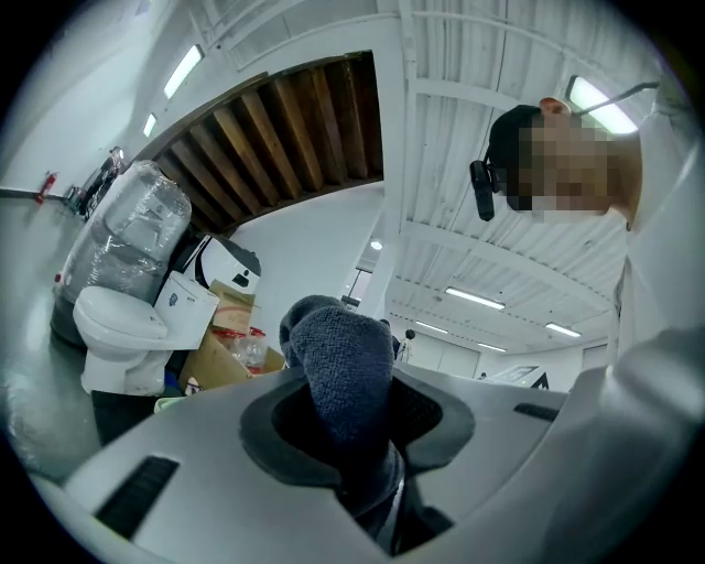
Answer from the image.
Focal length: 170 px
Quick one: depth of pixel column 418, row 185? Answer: about 165.9 centimeters
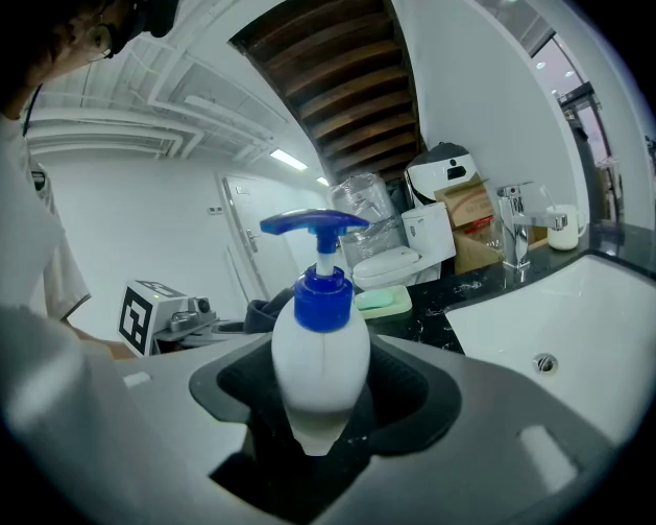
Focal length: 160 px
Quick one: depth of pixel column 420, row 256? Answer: about 87.1 centimeters
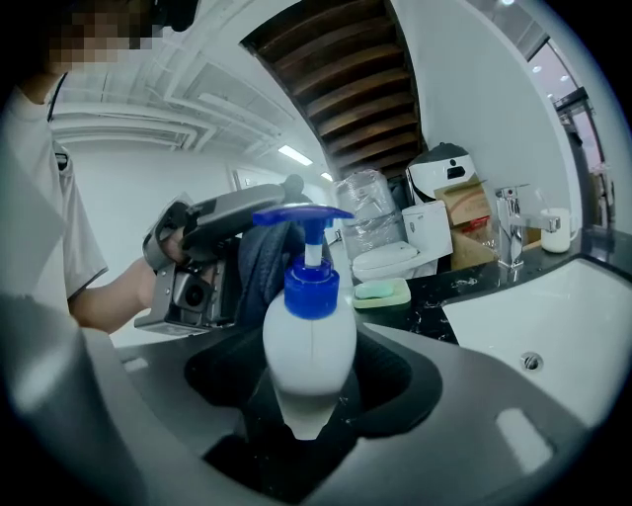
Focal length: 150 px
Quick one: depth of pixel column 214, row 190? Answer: about 166.1 centimeters
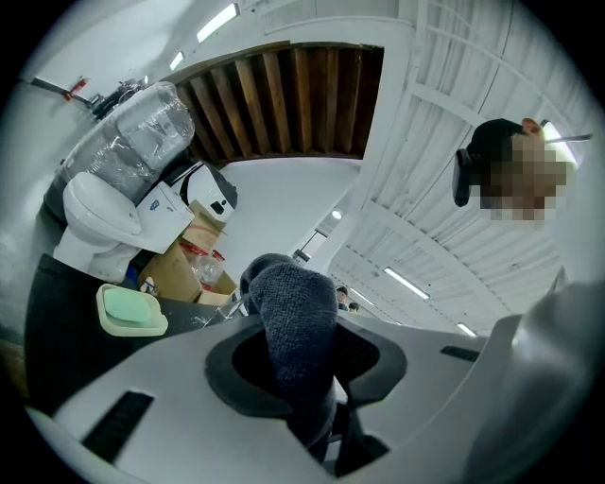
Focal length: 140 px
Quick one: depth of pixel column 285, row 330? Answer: about 6.5 centimeters
